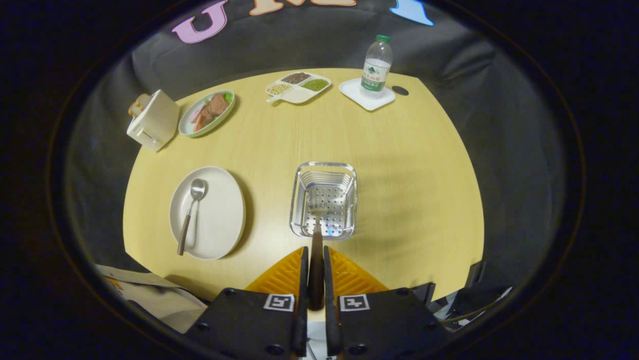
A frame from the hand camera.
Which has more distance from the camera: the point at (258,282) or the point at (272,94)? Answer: the point at (272,94)
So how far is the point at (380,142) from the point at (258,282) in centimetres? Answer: 34.5 cm
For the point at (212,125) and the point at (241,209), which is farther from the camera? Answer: the point at (212,125)
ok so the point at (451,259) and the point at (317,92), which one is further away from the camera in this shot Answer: the point at (317,92)
